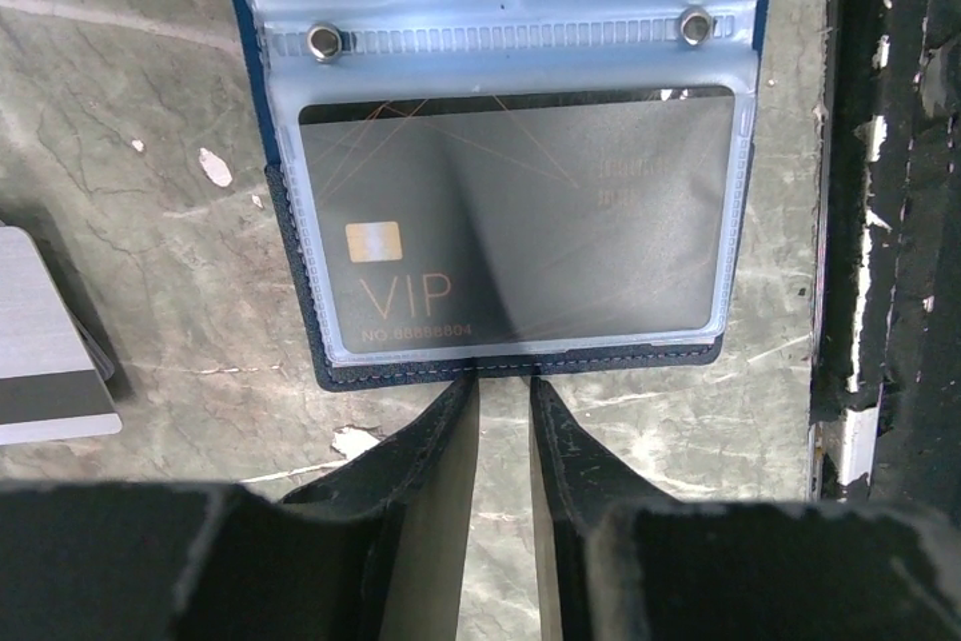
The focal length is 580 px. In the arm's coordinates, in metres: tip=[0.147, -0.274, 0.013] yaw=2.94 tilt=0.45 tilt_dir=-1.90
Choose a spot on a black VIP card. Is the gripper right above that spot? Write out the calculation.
Black VIP card: pixel (518, 210)
Going straight down, the gripper lands at: (503, 380)
Gap right in the image ≈ 0.003 m
Gap up in the image ≈ 0.050 m
Image right, in the arm's axes = (cos(yaw), sin(yaw)) = (cos(2.94), sin(2.94)) = (-0.980, 0.200)
Image up, in the arm's axes = (-sin(yaw), cos(yaw)) = (-0.200, -0.980)
Move = gap right · image right + gap up · image up = 0.003 · (-0.980, 0.200) + 0.050 · (-0.200, -0.980) = (-0.013, -0.048) m
Goal = tip + move = (0.147, -0.274) + (-0.013, -0.048) = (0.134, -0.322) m
Distance to move = √((-0.013)² + (-0.048)²) = 0.050 m
Lined up (within 0.02 m)? 0.050 ≥ 0.02, so no
